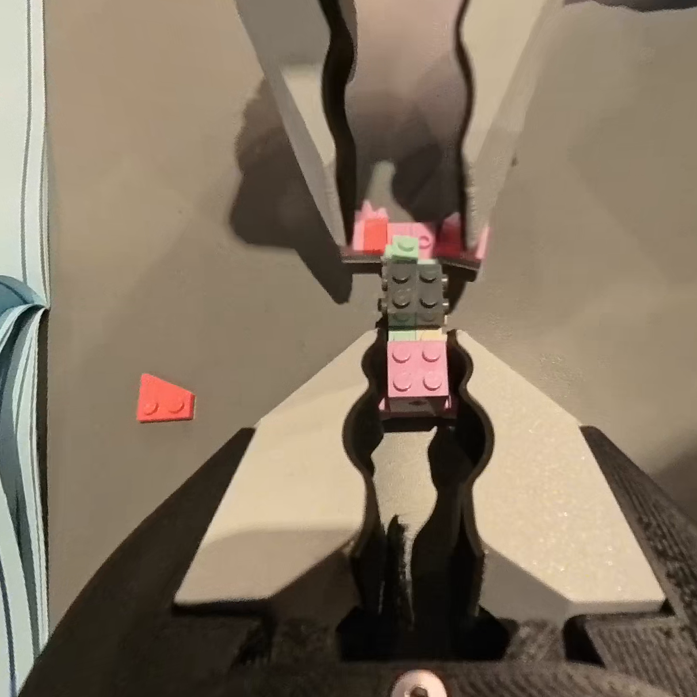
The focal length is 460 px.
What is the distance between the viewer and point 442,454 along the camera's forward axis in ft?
0.466

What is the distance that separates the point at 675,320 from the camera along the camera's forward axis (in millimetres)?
148

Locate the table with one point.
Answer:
(648,251)

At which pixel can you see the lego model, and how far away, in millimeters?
(415, 311), 131 millimeters

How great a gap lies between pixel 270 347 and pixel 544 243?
4.18 inches

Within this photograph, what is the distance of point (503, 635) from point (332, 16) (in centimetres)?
16.6

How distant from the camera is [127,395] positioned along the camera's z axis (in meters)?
0.164

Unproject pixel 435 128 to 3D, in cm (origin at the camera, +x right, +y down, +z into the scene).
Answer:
(3.7, -8.8, 19.2)

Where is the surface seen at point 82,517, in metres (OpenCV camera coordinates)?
(-0.077, 0.052, 0.150)

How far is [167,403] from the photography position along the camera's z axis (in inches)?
6.15

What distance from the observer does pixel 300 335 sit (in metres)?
0.165

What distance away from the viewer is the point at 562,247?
0.540ft

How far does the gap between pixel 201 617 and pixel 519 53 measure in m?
0.126

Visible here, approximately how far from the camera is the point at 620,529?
6.5 cm

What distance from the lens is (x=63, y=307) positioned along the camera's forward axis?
0.589ft
